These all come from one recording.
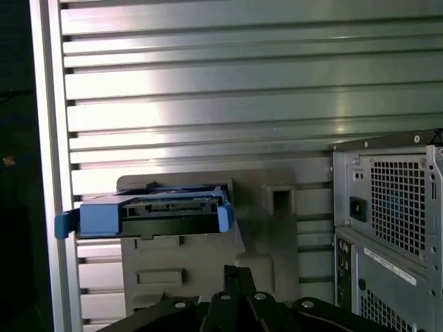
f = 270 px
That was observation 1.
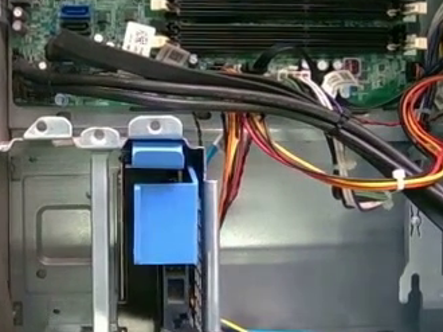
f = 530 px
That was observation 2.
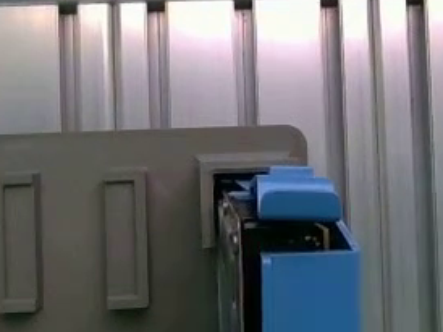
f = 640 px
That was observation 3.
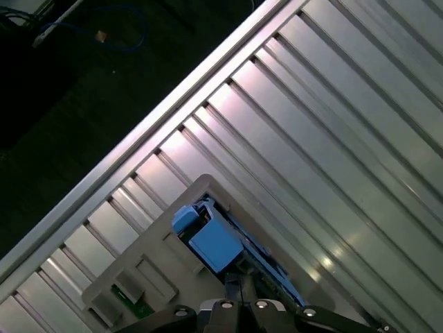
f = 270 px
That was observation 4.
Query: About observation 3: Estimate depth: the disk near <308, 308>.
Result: 0.131 metres
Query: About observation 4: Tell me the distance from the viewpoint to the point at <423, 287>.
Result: 0.317 metres
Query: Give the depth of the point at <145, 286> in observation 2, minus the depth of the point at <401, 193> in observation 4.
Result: -0.143 metres
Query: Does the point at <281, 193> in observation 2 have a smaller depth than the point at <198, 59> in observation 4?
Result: Yes
